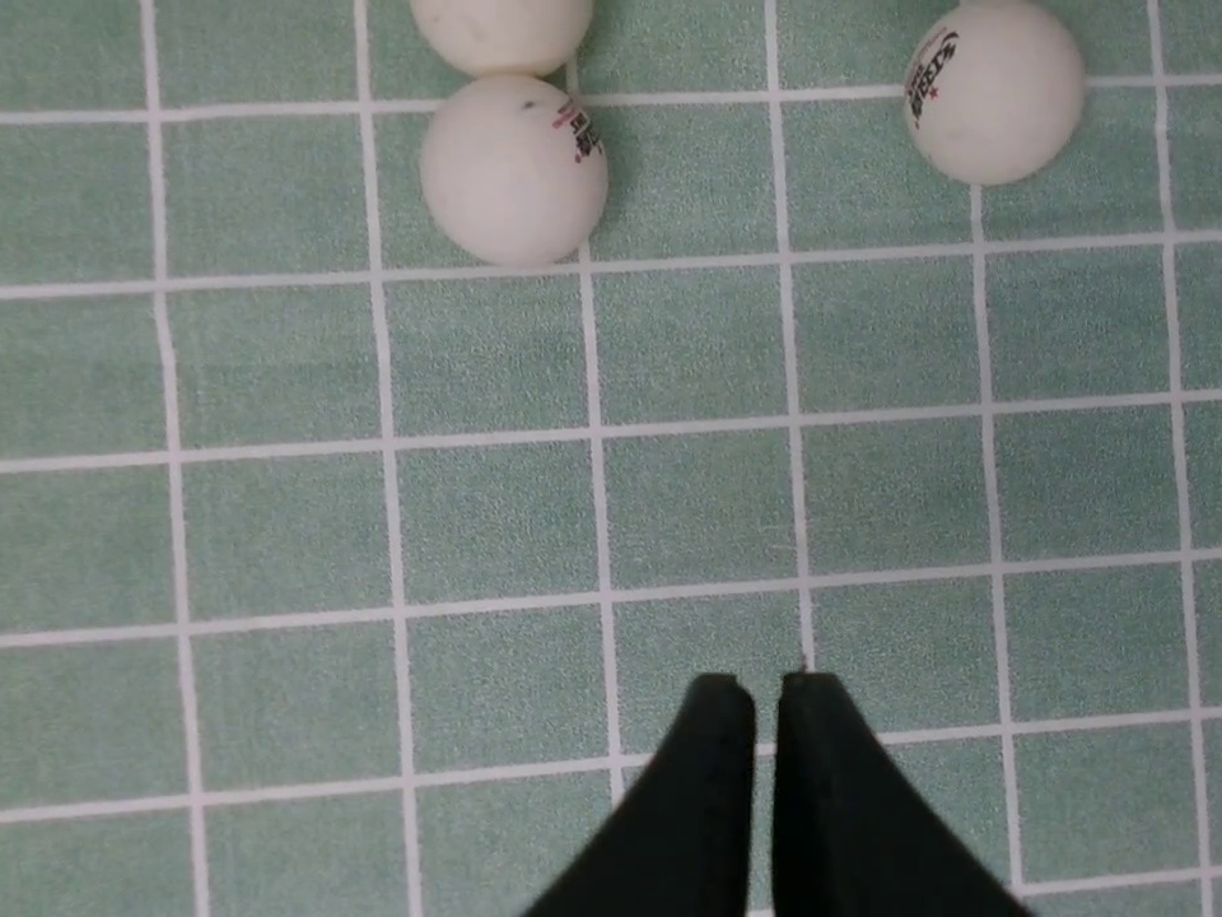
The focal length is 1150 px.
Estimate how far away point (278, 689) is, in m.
0.264
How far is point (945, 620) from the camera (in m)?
0.278
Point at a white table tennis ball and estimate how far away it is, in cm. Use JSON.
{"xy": [514, 161], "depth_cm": 23.5}
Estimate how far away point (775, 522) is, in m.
0.275
